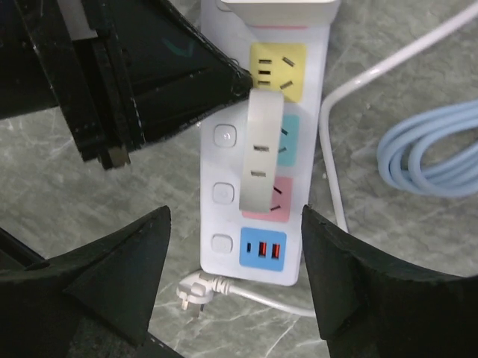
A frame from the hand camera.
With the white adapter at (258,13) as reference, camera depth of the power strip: farther.
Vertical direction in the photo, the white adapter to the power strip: down.
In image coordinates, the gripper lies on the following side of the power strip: left.
